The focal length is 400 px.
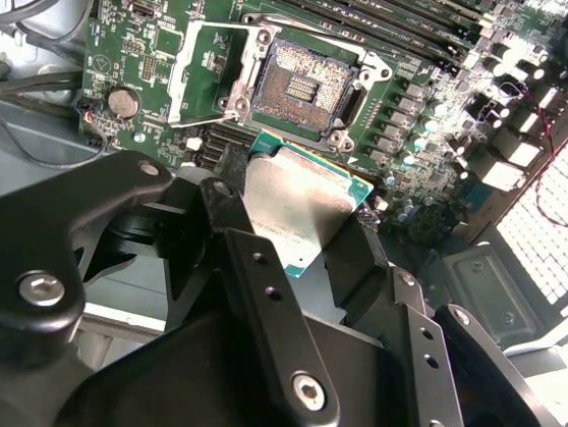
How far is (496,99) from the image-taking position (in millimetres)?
277

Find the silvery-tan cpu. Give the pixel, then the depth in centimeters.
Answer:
[293,203], 14.1 centimeters

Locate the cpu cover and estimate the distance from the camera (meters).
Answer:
(209,72), 0.267 meters

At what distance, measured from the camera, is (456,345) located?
0.108m

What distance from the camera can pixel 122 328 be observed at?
189 millimetres

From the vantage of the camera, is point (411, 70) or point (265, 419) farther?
point (411, 70)

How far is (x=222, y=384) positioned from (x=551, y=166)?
10.99 inches

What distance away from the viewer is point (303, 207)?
0.468 ft

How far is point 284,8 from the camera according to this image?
0.800 feet

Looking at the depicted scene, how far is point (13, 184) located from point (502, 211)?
1.071 feet

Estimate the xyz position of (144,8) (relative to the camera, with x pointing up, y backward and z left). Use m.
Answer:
(0.121, -0.233, 0.082)

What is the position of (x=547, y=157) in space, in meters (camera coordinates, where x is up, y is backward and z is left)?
(0.037, -0.270, -0.173)

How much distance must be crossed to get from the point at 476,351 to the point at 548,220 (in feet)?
0.646

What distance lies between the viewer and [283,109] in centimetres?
28.0

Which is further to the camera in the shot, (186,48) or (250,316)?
(186,48)

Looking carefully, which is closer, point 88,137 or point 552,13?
point 552,13

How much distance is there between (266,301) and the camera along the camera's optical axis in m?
0.077

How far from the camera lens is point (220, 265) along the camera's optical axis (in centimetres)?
9.0

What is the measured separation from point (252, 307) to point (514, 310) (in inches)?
8.90
